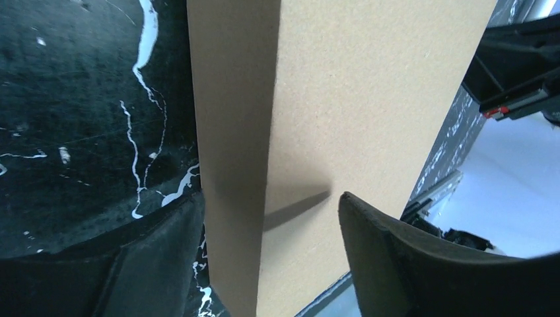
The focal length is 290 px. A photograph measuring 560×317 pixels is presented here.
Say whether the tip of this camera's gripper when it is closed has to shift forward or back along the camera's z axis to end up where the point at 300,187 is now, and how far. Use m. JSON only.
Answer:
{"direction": "back", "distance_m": 0.019}

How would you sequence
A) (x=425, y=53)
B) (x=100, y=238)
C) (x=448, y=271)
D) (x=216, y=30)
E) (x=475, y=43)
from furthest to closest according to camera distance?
(x=475, y=43), (x=425, y=53), (x=216, y=30), (x=100, y=238), (x=448, y=271)

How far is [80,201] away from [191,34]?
9.1 centimetres

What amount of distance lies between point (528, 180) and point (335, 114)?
0.782 meters

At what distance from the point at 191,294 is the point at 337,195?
14.6 cm

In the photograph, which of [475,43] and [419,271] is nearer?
[419,271]

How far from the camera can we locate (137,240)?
81mm

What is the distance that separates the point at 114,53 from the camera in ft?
0.365

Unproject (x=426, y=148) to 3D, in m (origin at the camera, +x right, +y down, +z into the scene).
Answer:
(0.123, -0.010, 0.230)

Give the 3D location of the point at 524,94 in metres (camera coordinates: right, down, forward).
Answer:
(0.214, -0.057, 0.241)

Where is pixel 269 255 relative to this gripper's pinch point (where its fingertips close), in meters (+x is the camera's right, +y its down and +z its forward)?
(0.000, 0.030, -0.006)

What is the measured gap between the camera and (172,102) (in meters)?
0.137

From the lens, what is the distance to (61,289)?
52 millimetres

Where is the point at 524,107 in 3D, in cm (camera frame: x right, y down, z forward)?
(21.9, -4.7, 24.7)

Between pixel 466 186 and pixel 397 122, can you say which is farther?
pixel 466 186

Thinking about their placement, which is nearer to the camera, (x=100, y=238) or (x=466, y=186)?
(x=100, y=238)

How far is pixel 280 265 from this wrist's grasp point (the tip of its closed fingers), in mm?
40

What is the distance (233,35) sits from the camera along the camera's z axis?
3.82 inches

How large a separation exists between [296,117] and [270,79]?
0.020 metres

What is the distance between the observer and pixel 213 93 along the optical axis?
120 millimetres

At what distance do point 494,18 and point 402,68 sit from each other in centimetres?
35.9

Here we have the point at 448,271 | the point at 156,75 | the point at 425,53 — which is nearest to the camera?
the point at 448,271

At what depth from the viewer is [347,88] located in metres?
0.117

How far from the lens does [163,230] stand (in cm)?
9.4

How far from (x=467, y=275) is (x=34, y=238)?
160mm

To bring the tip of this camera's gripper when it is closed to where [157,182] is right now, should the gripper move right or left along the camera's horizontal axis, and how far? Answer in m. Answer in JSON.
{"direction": "left", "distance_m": 0.061}

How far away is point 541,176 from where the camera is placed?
0.635 metres
